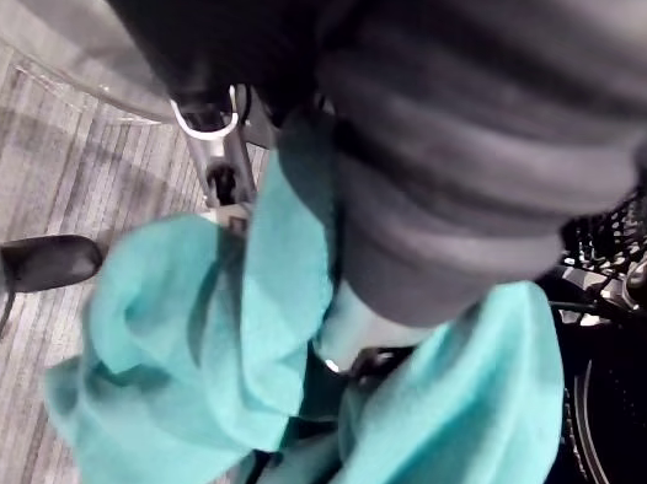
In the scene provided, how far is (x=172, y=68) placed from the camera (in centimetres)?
7.5

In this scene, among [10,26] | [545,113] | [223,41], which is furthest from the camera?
[10,26]

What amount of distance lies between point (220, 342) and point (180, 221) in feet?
0.123

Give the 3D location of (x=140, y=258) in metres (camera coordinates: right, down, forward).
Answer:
(-0.045, 0.004, 0.096)

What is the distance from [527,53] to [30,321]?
641 mm

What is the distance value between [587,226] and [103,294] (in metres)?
0.581

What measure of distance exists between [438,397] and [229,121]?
0.081m

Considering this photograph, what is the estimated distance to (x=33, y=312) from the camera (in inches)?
20.39

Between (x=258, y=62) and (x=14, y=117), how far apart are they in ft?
2.057

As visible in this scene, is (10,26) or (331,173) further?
(10,26)

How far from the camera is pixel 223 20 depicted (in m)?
0.059

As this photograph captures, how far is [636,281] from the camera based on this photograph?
18.27 inches

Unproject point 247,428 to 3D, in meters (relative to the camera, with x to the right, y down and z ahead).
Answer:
(-0.016, 0.040, 0.078)

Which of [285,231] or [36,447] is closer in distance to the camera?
[285,231]

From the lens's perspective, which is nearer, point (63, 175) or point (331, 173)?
point (331, 173)

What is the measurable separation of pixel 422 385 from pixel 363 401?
0.042 ft

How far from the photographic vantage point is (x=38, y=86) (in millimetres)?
544

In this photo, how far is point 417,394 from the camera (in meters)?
0.070

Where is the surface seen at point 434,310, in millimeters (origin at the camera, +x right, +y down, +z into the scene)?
(20, 12, 64)

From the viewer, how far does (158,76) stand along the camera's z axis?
95 millimetres

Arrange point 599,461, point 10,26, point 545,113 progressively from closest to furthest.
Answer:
point 545,113, point 10,26, point 599,461

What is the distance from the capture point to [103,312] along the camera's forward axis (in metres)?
0.098

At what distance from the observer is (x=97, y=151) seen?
560 millimetres
